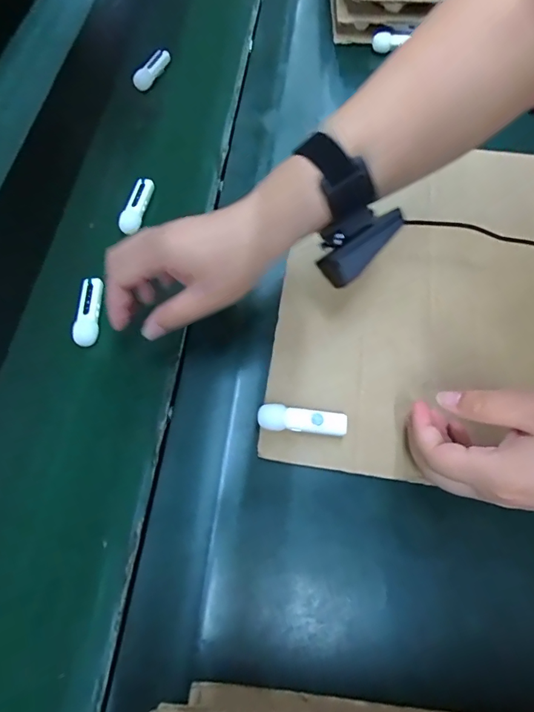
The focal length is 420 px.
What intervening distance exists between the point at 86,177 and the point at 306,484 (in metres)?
0.392

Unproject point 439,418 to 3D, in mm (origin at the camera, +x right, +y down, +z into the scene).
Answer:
(132, 48, 323)

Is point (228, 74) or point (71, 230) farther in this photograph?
point (228, 74)

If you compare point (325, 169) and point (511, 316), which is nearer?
point (325, 169)

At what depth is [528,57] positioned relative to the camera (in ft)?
0.808

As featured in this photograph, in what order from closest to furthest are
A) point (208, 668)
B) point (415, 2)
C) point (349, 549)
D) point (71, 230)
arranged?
point (208, 668)
point (349, 549)
point (71, 230)
point (415, 2)

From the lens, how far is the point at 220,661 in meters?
0.264

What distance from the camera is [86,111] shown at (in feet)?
1.789

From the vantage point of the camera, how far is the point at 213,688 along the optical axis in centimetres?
25.6

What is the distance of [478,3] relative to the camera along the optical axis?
0.831 feet

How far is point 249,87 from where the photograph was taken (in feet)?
1.645

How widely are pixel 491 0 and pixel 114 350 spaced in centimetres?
35.0

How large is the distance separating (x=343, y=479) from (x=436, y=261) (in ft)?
0.724

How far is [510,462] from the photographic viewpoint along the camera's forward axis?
0.233 m

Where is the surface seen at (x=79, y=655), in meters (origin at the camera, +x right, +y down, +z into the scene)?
(-0.124, 0.198, 0.279)

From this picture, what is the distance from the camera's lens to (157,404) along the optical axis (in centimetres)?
33.9

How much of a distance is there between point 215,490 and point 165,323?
0.126 m

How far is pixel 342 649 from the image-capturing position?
272mm

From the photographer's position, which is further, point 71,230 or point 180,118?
point 180,118

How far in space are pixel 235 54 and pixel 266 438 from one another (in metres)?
0.505

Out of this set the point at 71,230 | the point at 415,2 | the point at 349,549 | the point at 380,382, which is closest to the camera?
the point at 349,549

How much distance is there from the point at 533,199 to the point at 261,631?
0.487 metres

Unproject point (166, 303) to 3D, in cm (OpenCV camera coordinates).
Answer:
(-7.0, -3.7, 29.5)
